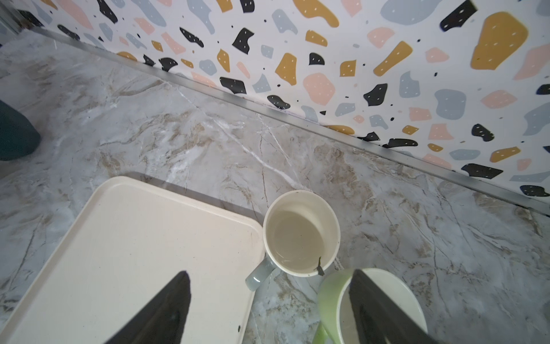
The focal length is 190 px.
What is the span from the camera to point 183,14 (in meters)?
0.309

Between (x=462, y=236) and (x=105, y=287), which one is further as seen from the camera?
(x=462, y=236)

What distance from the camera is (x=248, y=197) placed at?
12.35 inches

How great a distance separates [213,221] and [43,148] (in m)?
0.315

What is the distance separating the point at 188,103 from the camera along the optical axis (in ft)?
1.237

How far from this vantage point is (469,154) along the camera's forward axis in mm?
330

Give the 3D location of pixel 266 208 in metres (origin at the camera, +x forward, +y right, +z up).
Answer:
(0.309, -0.007, -0.056)

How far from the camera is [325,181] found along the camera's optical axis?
0.333 meters

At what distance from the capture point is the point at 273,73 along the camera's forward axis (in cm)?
34.0

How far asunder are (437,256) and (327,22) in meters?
0.357

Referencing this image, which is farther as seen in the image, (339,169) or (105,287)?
(339,169)

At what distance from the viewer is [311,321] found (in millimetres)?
256

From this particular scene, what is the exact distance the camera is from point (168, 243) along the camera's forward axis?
0.910ft

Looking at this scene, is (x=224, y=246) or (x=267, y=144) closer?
(x=224, y=246)

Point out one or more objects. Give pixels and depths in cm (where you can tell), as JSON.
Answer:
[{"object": "grey mug", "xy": [300, 235]}, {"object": "tray", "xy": [133, 238], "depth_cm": 27.7}]

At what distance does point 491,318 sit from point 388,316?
0.366 metres

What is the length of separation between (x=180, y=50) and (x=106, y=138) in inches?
7.88

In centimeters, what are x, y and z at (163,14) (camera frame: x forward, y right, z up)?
(31.9, -17.9, 24.2)
